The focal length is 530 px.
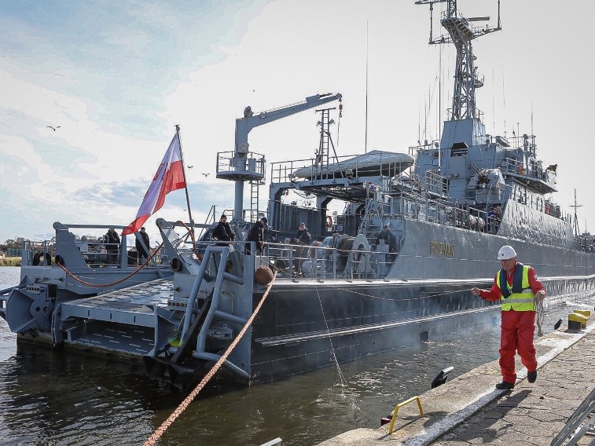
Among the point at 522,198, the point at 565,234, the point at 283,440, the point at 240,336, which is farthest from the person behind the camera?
the point at 565,234

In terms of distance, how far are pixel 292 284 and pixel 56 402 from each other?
154 inches

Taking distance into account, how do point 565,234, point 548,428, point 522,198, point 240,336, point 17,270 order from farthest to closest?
1. point 17,270
2. point 565,234
3. point 522,198
4. point 240,336
5. point 548,428

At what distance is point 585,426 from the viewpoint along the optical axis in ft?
10.0

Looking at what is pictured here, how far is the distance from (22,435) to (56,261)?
5.87m

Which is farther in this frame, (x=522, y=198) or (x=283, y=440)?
(x=522, y=198)

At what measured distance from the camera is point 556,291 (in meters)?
24.3

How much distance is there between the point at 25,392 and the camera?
8097mm

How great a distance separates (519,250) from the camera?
19.1m

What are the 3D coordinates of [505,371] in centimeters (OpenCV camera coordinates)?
(227, 163, 587)

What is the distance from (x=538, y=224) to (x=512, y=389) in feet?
57.0

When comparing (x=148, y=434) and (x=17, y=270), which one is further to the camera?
(x=17, y=270)

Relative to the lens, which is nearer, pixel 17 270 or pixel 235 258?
pixel 235 258

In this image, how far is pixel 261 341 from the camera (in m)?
8.35

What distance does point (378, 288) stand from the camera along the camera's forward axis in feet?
36.8

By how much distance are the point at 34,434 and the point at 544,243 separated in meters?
21.1

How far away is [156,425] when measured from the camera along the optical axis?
263 inches

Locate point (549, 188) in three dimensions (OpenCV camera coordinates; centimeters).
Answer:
(1117, -152, 2388)

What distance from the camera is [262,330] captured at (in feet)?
27.6

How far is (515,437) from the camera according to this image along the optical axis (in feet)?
14.6

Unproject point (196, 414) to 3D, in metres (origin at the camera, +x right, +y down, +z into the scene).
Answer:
(-1.33, 2.52, 7.00)

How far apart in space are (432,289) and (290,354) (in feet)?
18.9

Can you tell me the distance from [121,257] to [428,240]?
767 cm
